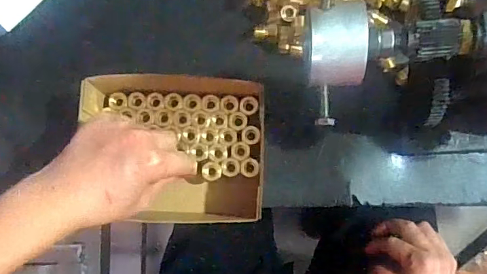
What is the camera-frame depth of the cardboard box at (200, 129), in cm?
39.5
